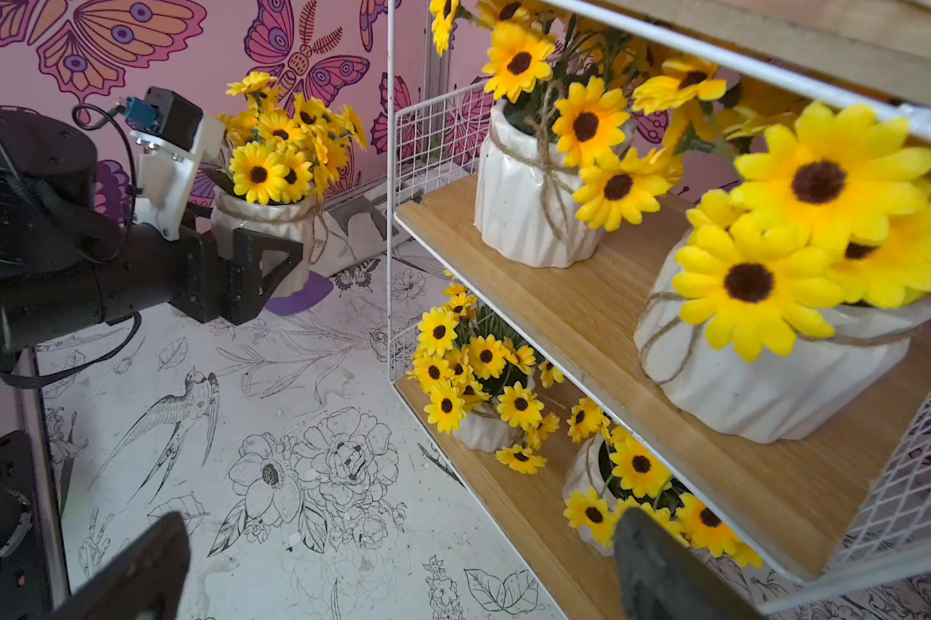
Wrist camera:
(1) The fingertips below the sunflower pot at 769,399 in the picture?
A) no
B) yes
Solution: B
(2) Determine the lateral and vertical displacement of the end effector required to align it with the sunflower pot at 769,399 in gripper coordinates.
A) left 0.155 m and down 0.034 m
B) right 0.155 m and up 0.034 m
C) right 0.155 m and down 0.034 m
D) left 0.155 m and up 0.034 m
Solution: C
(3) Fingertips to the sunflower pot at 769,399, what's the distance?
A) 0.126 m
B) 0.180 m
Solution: B
